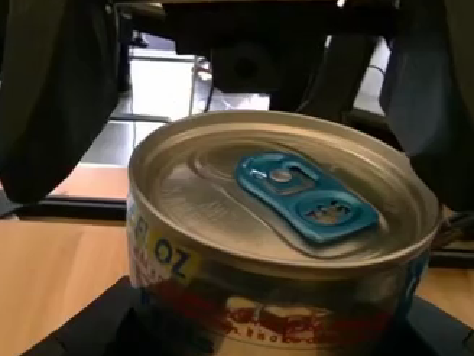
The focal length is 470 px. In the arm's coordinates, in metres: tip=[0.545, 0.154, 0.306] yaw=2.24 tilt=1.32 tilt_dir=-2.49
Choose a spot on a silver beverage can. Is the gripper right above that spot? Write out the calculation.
Silver beverage can: pixel (285, 238)
Going straight down, the gripper lands at: (232, 294)
Gap right in the image ≈ 0.004 m
Gap up in the image ≈ -0.019 m, ignoring height (the point only appears above the landing spot because of the viewpoint)
Image right, in the arm's axes = (cos(yaw), sin(yaw)) = (cos(2.24), sin(2.24)) = (-0.620, 0.784)
Image up, in the arm's axes = (-sin(yaw), cos(yaw)) = (-0.784, -0.620)
Move = gap right · image right + gap up · image up = 0.004 · (-0.620, 0.784) + (-0.019) · (-0.784, -0.620) = (0.012, 0.015) m
Target = tip + move = (0.545, 0.154) + (0.012, 0.015) = (0.557, 0.169) m
Distance to move = √(0.012² + 0.015²) = 0.019 m
Lined up (within 0.02 m)? 0.019 < 0.02, so yes
